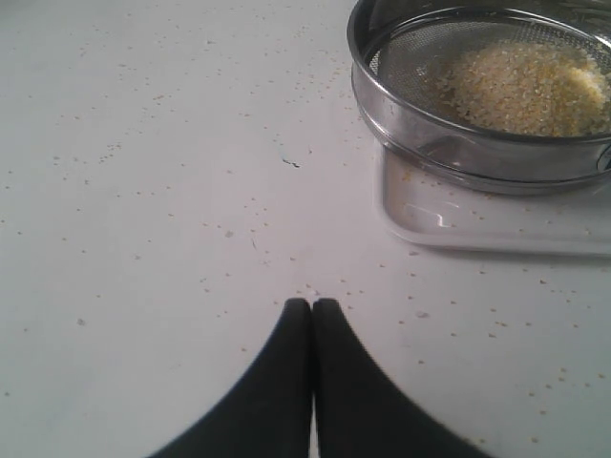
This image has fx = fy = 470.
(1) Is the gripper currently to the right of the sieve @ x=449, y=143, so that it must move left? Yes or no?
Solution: no
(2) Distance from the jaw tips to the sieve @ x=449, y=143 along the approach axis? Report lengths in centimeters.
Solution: approximately 15.1cm
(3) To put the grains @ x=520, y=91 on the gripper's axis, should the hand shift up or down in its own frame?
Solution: up
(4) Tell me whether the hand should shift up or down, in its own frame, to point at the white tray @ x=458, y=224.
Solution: down
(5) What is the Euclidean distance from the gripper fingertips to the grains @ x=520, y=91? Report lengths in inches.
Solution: approximately 9.9in
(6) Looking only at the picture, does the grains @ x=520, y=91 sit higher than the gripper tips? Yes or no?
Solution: yes
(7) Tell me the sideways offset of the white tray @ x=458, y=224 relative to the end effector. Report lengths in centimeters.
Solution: right by 8.8cm
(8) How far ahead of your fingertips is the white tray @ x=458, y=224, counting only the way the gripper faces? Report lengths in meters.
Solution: approximately 0.153m
